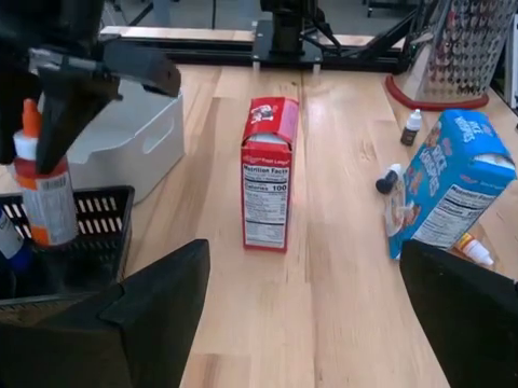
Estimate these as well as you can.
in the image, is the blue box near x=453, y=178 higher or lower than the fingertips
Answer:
higher
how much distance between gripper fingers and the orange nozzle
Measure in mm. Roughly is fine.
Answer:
about 237 millimeters
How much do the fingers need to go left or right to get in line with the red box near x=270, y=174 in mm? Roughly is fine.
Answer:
left 15 millimeters
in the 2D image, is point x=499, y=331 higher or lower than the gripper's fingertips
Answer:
lower
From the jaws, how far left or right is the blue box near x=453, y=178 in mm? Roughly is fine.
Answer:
right 115 millimeters
